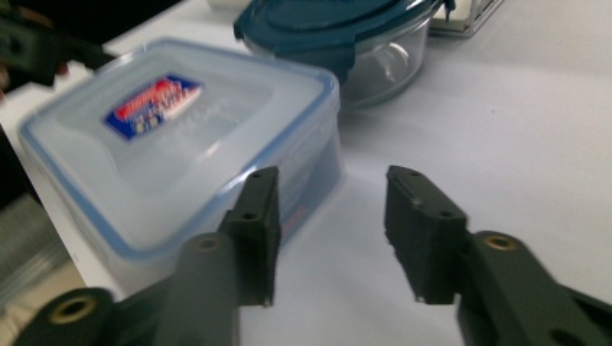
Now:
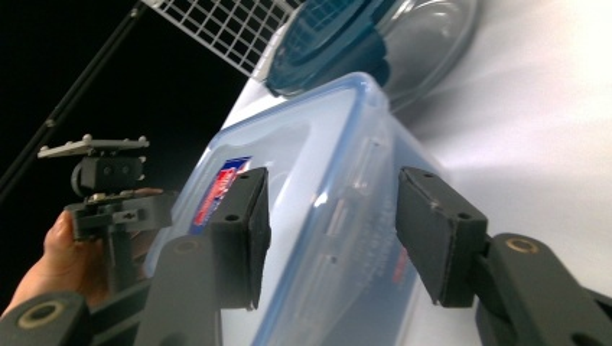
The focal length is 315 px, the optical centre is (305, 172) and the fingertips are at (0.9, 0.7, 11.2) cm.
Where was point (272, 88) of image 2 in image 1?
[239, 30]
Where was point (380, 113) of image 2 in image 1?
[333, 112]
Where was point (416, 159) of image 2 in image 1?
[333, 157]
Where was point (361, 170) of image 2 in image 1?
[302, 148]
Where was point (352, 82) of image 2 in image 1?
[324, 79]
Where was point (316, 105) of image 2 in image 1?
[285, 77]
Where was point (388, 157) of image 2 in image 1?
[322, 147]
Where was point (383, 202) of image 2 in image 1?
[302, 175]
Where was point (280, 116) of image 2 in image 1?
[244, 65]
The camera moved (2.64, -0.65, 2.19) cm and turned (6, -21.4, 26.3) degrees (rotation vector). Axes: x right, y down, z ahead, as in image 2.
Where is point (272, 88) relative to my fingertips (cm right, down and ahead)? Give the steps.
In image 1: (239, 30)
Lens distortion: small
Corrected for the turn = (239, 30) rotated by (-6, 21.4, -26.3) degrees = (309, 87)
Parallax in x = 309 - 272 = 37 px
Pixels from centre = 309 - 305 = 4 px
Depth = (focal length * move right - pixels from centre * move ahead) / parallax = (315 * 2.64 - 4 * 2.19) / 37 = (831.6 - 8.76) / 37 = 822.84 / 37 = 22.2 cm
Right of the camera = (x - centre x) * depth / focal length = (272 - 305) * 22.2 / 315 = -2.3 cm
Down from the camera = (y - centre y) * depth / focal length = (88 - 172) * 22.2 / 315 = -5.9 cm
From the fingertips = (right, down, depth) - fingertips = (-2.3, -5.9, 22.2) - (0.9, 0.7, 11.2) = (-3.2, -6.6, 11.0) cm
Between the fingers? no
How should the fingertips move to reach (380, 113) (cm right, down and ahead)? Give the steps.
In image 1: (333, 112)
Lens distortion: small
Corrected for the turn = (333, 112) rotated by (-6, 21.4, -26.3) degrees = (430, 106)
Parallax in x = 430 - 380 = 50 px
Pixels from centre = 430 - 305 = 125 px
Depth = (focal length * move right - pixels from centre * move ahead) / parallax = (315 * 2.64 - 125 * 2.19) / 50 = (831.6 - 273.75) / 50 = 557.85 / 50 = 11.2 cm
Right of the camera = (x - centre x) * depth / focal length = (380 - 305) * 11.2 / 315 = 2.7 cm
Down from the camera = (y - centre y) * depth / focal length = (113 - 172) * 11.2 / 315 = -2.1 cm
From the fingertips = (right, down, depth) - fingertips = (2.7, -2.1, 11.2) - (0.9, 0.7, 11.2) = (1.8, -2.8, 0.0) cm
Between the fingers? no
